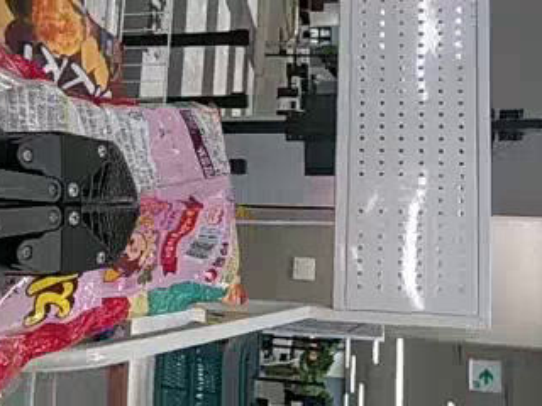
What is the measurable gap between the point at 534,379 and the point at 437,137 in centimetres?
295.2

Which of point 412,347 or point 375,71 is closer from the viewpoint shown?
point 375,71

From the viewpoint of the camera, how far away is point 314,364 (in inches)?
124.42

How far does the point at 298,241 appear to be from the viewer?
210.8 cm

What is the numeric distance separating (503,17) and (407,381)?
290.2 cm

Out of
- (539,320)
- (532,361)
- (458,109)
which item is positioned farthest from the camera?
(532,361)

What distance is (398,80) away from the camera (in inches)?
19.22

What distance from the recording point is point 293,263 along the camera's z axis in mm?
2097

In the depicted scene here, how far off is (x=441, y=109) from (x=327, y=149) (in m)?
0.97

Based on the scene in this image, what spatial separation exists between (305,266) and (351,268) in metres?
1.64

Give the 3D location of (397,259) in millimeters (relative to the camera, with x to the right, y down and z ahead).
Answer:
(158, 71, 466)

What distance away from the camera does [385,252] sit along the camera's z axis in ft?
1.54

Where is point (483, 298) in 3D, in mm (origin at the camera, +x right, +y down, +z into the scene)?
(255, 115, 446)

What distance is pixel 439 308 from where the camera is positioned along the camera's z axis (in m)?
0.45

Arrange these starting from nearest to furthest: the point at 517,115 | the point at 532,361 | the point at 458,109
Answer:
the point at 458,109 → the point at 517,115 → the point at 532,361

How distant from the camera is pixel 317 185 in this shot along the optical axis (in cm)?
212.0

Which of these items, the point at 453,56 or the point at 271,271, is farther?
the point at 271,271

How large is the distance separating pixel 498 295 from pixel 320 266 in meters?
0.94

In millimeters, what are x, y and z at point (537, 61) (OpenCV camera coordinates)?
(1816, -964, 2530)

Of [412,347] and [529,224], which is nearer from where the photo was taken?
[529,224]

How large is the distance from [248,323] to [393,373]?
2.95m

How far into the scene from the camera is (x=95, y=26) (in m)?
0.40

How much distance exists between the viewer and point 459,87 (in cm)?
48.0
